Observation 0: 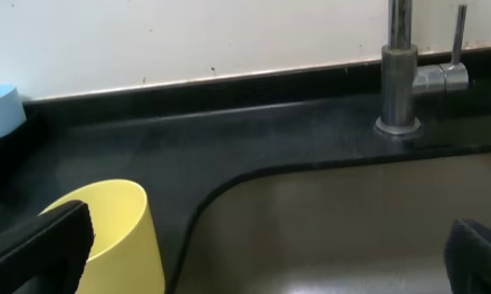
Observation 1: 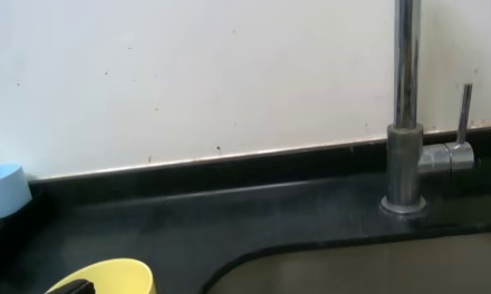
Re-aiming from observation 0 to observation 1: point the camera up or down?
Up.
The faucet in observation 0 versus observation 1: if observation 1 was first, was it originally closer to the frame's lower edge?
Yes.
